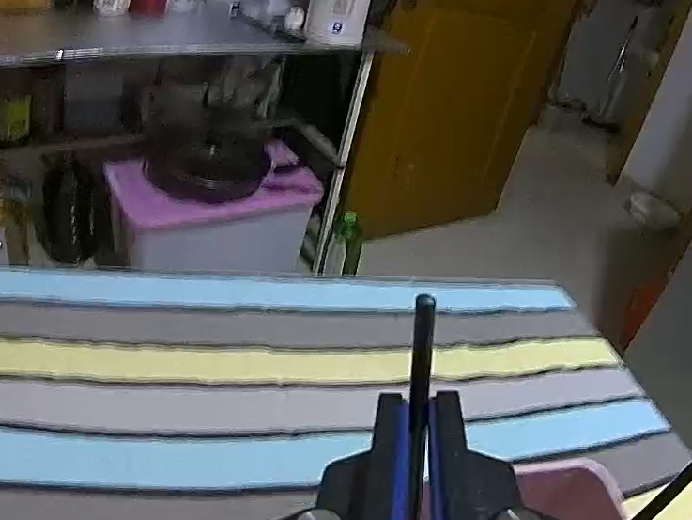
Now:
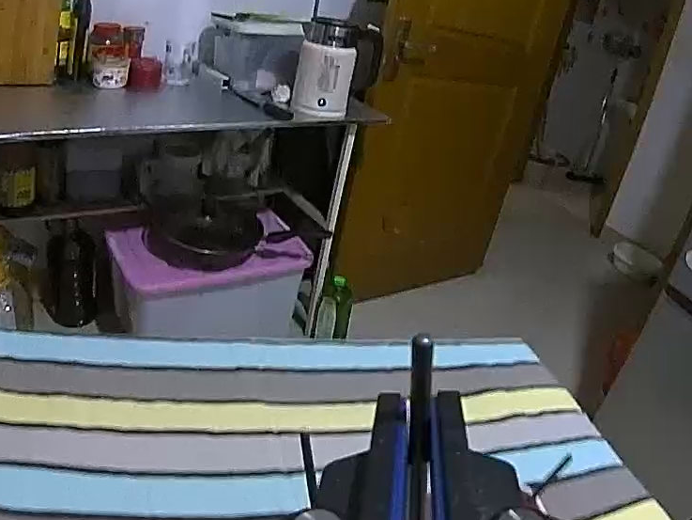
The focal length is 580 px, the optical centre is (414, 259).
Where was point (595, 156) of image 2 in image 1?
[613, 103]
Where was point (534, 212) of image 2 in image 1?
[550, 157]
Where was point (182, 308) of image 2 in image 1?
[183, 243]
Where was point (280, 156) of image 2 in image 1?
[290, 88]
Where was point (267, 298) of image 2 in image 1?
[273, 233]
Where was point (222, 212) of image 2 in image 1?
[227, 144]
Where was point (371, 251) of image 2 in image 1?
[383, 189]
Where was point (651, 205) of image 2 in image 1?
[669, 155]
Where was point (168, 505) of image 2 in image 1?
[152, 473]
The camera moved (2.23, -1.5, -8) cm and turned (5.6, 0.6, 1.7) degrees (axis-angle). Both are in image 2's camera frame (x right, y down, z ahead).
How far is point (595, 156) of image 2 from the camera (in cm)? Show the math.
In image 1: (613, 103)
Lens distortion: too large to triangulate
Depth by eye ≈ 393.8 cm
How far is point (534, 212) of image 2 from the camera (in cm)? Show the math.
In image 1: (550, 157)
Lens distortion: small
Corrected for the turn = (550, 157) rotated by (-5.6, -0.6, -1.7) degrees = (540, 211)
Parallax in x = 540 − 534 = 6 px, too small to triangulate
Depth by eye ≈ 331.9 cm
